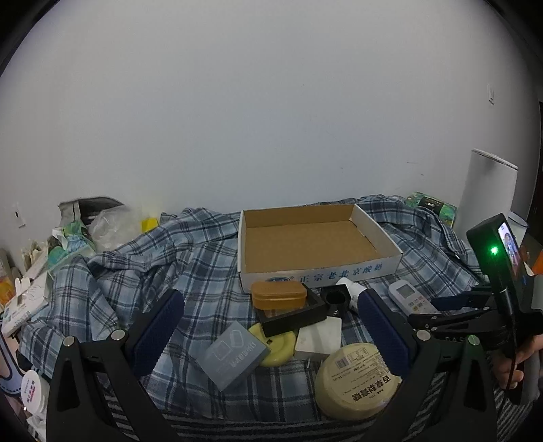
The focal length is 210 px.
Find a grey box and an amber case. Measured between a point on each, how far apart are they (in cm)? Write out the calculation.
Grey box: pixel (234, 355), depth ~ 16.8 cm
Amber case: pixel (278, 294), depth ~ 21.4 cm
Difference in the image plane ~ 6.5 cm
Depth difference = 21.4 - 16.8 = 4.6 cm
Total distance = sqrt(difference in the image plane**2 + depth difference**2) = sqrt(6.5**2 + 4.6**2) = 8.0 cm
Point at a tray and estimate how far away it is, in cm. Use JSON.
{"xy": [316, 272], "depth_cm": 25.5}
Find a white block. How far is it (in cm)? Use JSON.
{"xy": [319, 337], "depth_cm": 18.9}
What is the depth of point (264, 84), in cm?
36.4
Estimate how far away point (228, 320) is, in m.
0.237
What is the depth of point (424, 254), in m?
0.315
